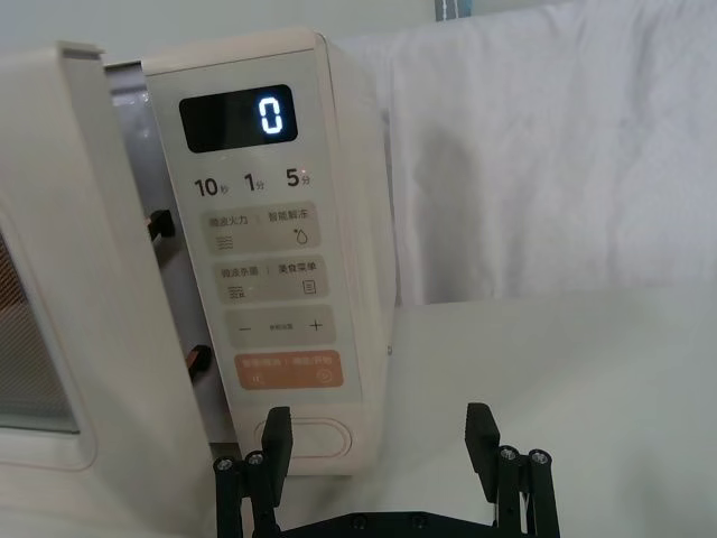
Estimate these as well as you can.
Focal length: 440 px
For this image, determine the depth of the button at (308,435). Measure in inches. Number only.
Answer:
9.9
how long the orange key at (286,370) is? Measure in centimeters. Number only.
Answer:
5.7
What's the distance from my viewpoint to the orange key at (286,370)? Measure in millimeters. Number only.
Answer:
238
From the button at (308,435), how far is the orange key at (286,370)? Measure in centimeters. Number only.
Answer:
4.4
